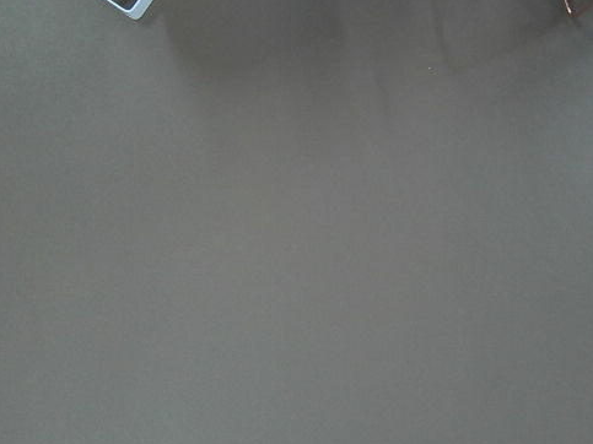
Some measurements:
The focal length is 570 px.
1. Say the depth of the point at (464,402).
38.0 centimetres.
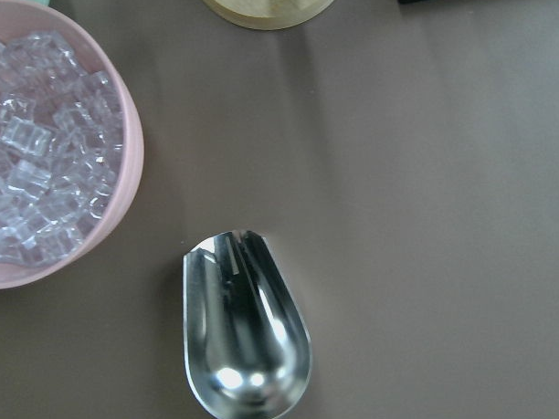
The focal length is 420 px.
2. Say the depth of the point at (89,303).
37.5 centimetres.
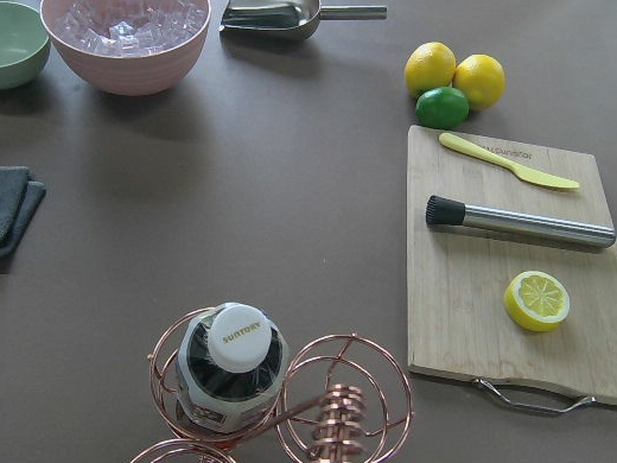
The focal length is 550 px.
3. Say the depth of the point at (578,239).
61.0 centimetres.
